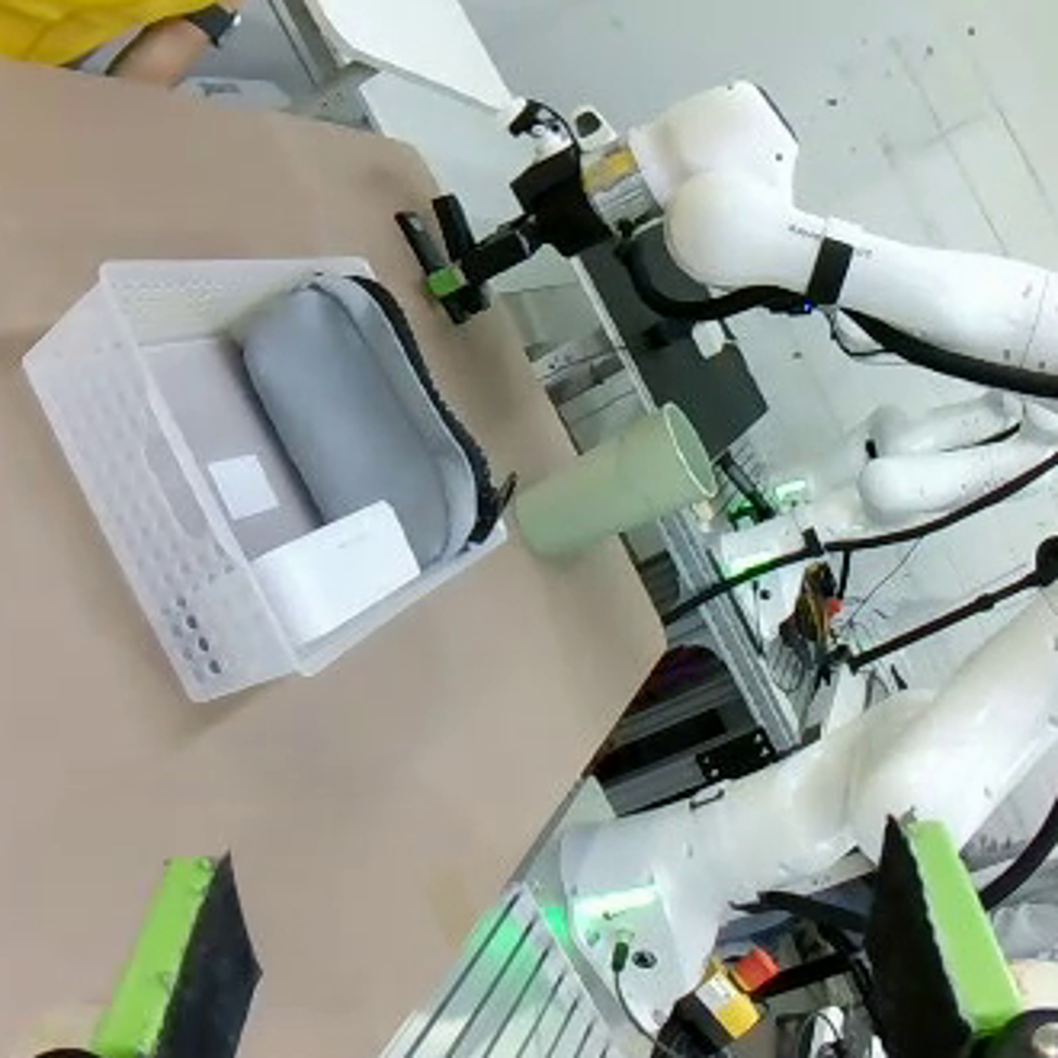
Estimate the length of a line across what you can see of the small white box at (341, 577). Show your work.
Physical size: about 4.5 cm
Endpoints: (318, 531), (358, 611)
Size in pixels = sqrt((358 - 318)^2 + (611 - 531)^2) = 89 px
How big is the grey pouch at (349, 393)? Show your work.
Physical size: about 18.6 cm
Endpoints: (291, 292), (444, 558)
Size in pixels = sqrt((444 - 291)^2 + (558 - 292)^2) = 307 px
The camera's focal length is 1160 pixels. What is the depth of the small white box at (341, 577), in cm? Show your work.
Distance from the camera = focal length * physical size / size in pixels = 1160 * 4.5 / 89 = 58.7 cm
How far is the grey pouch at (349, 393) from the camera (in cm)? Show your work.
Distance from the camera = focal length * physical size / size in pixels = 1160 * 18.6 / 307 = 70.3 cm
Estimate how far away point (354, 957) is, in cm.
56.9
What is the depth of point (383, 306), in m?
0.711
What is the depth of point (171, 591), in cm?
54.0
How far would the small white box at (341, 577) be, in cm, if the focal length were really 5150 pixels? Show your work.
Distance from the camera = focal length * physical size / size in pixels = 5150 * 4.5 / 89 = 260.4 cm
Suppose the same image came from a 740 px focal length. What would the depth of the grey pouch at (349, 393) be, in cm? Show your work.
Distance from the camera = focal length * physical size / size in pixels = 740 * 18.6 / 307 = 44.8 cm
